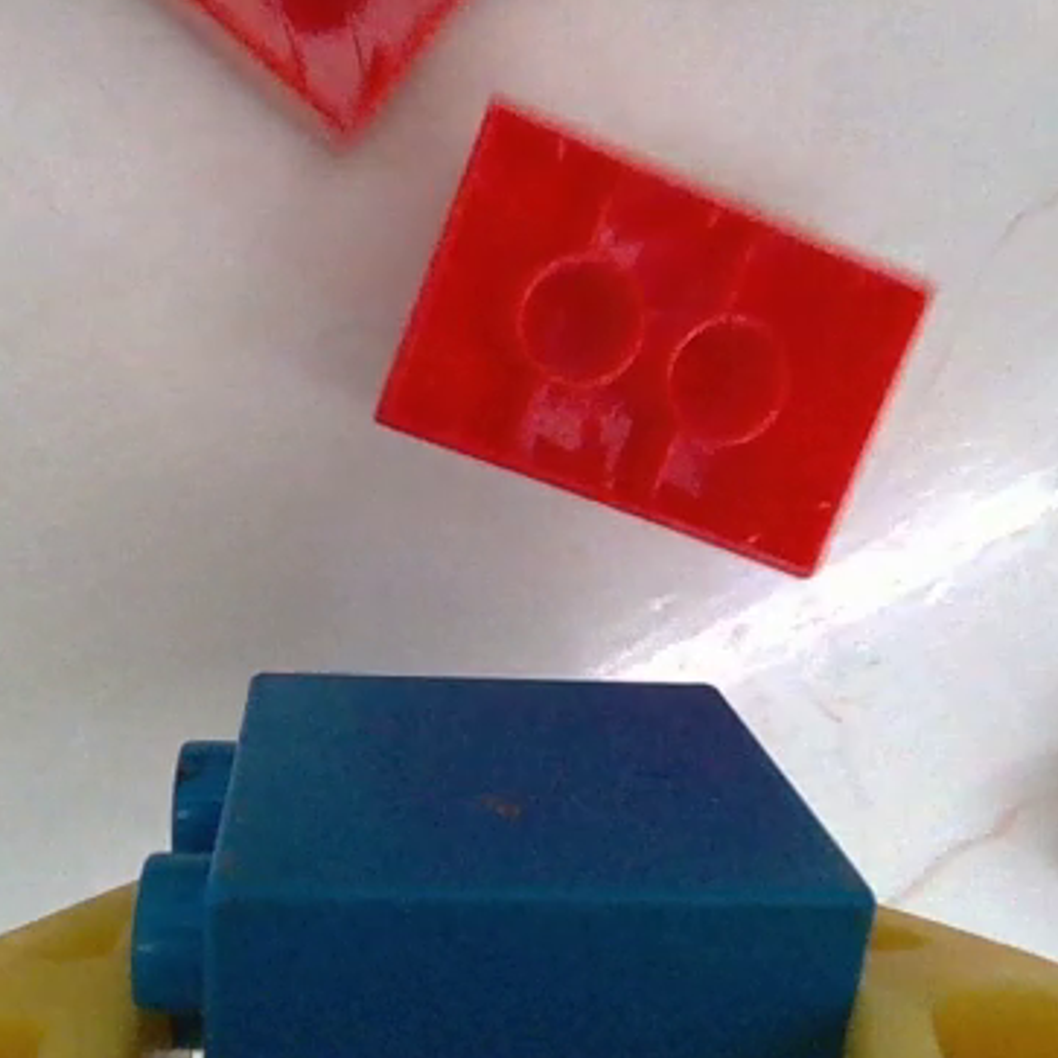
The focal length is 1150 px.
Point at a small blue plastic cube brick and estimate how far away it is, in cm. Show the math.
Pixel: (520, 963)
Endpoints: (135, 950), (861, 950)
Span in the image = 861 - 135 = 726 px
Real span: about 4.4 cm
Distance from the camera = focal length * real span / span in the image = 1150 * 4.4 / 726 = 7.0 cm
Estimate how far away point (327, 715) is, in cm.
8.3
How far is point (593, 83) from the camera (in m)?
0.13
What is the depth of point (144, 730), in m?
0.13
